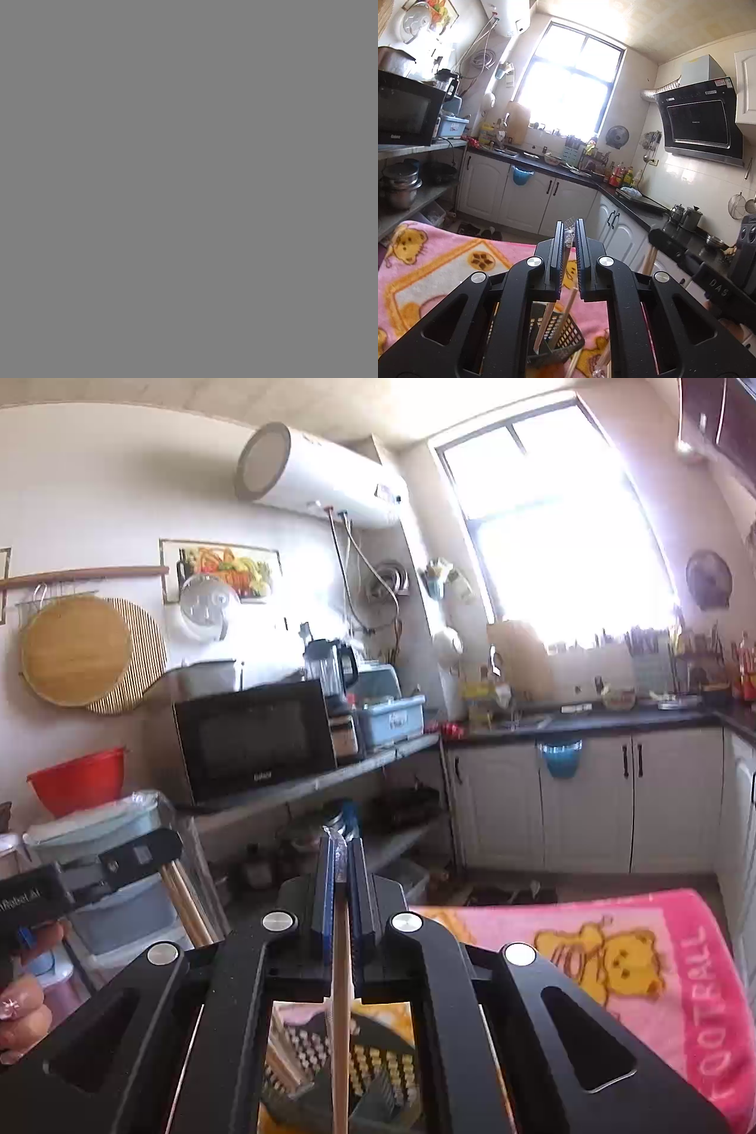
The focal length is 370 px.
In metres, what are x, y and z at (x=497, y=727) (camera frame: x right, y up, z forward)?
(0.544, 0.129, 1.604)

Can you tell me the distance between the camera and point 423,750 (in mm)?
1709

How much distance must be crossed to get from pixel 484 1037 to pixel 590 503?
236.6 centimetres

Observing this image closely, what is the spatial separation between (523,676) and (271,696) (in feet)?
4.80

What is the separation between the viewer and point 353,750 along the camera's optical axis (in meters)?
1.22

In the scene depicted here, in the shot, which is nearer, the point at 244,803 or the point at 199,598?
the point at 244,803

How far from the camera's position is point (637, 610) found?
1.46 metres

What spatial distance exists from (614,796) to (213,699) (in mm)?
1417

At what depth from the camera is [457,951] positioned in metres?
0.07

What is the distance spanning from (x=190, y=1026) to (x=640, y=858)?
1.64m

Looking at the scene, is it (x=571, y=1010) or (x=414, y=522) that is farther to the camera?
(x=414, y=522)

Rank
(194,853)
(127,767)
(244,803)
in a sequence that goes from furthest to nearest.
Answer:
(127,767) → (244,803) → (194,853)

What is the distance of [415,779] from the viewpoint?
1815mm

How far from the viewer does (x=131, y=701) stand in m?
0.95

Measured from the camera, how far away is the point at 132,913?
65.2cm

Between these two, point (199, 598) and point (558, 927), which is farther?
point (199, 598)

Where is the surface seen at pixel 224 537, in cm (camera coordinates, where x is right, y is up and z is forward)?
(-62.0, 92.5, 124.5)

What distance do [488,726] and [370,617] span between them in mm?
847

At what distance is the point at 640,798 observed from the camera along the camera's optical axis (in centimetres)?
114.7

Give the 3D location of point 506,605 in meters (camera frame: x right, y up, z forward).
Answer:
(0.772, 0.870, 1.933)

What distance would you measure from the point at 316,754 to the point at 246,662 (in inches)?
24.36

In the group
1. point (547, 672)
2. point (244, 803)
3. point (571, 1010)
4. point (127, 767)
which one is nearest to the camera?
point (571, 1010)

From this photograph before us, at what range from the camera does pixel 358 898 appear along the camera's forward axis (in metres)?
0.09
